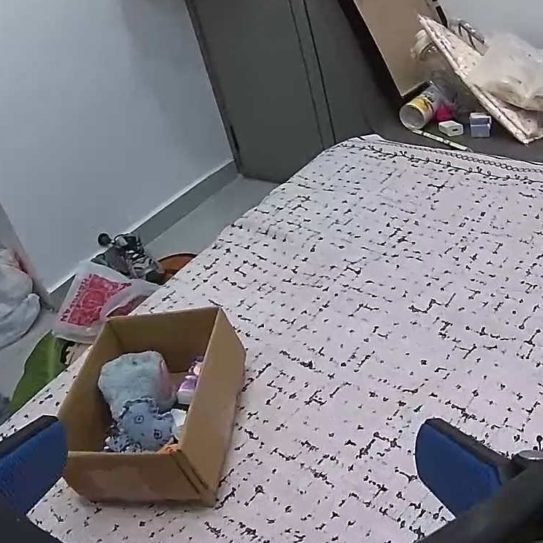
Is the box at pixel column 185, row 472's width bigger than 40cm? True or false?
false
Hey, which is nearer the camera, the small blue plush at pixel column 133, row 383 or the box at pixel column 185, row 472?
the box
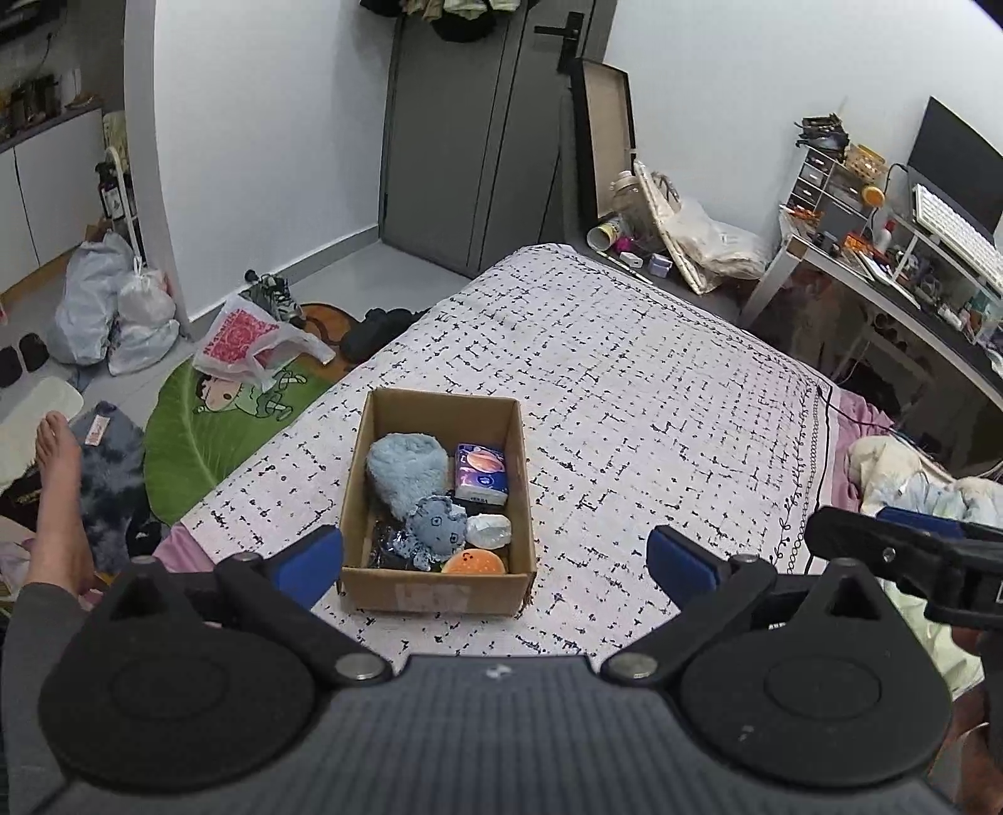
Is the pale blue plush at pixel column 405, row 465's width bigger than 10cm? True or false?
false
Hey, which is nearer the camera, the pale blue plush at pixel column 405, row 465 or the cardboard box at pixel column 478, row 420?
the pale blue plush
